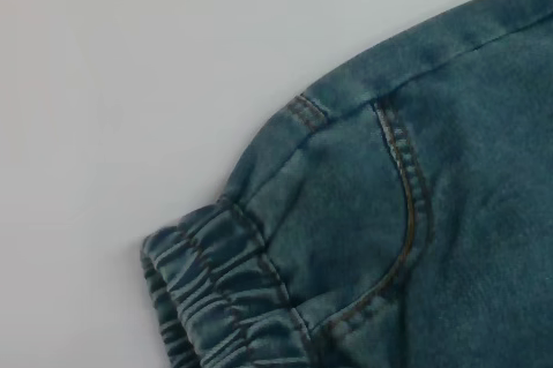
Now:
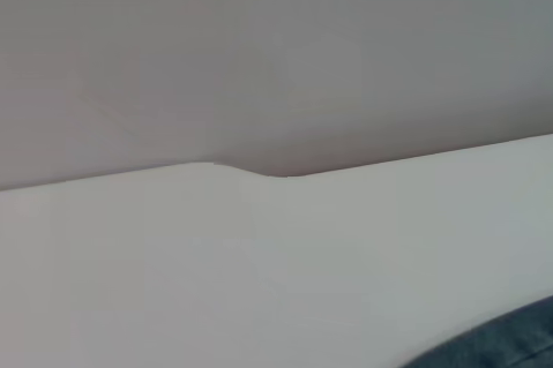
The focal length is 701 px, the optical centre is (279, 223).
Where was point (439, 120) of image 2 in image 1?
out of view
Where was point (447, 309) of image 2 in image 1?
[396, 7]
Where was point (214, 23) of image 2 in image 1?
out of view
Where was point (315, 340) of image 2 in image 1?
[255, 45]
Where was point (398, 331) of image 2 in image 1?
[343, 32]
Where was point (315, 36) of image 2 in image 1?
out of view
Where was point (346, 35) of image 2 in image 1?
out of view
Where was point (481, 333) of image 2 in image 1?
[428, 27]
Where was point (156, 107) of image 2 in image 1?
out of view
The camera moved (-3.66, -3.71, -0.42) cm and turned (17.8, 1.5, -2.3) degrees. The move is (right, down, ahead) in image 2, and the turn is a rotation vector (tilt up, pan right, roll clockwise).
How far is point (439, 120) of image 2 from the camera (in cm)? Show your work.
In image 1: out of view, so can't triangulate
Estimated depth ≈ 44.4 cm
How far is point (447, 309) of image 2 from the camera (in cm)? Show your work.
In image 1: (396, 7)
Lens distortion: small
Without the rotation = (396, 7) rotated by (-17.8, -1.5, 2.3) degrees = (376, 236)
Parallax in y = 236 - 309 = -73 px
Pixels from centre = 236 - 223 = 13 px
Depth = (focal length × move down - pixels from centre × move ahead) / parallax = (701 × (-3.71) - 13 × (-0.42)) / (-73) = (-2600.71 - (-5.46)) / (-73) = -2595.25 / (-73) = 35.6 cm
